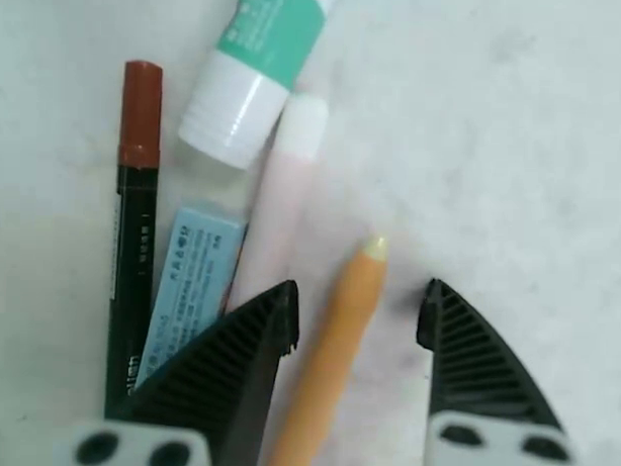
Estimate depth: the light blue eraser at column 185, row 277. Answer in cm. Answer in a sentence.
Answer: The light blue eraser at column 185, row 277 appears at a camera distance of 13.3 cm.
Depth to the white-capped tube at column 256, row 60, please. Answer in cm. Answer in a sentence.
Answer: The camera is separated from the white-capped tube at column 256, row 60 by 11.7 cm.
Compute the norm of the vector from the white-capped tube at column 256, row 60 to the orange pen at column 337, row 364. Answer in cm. Answer in a sentence.
Answer: From the white-capped tube at column 256, row 60 to the orange pen at column 337, row 364 it is 9.0 cm.
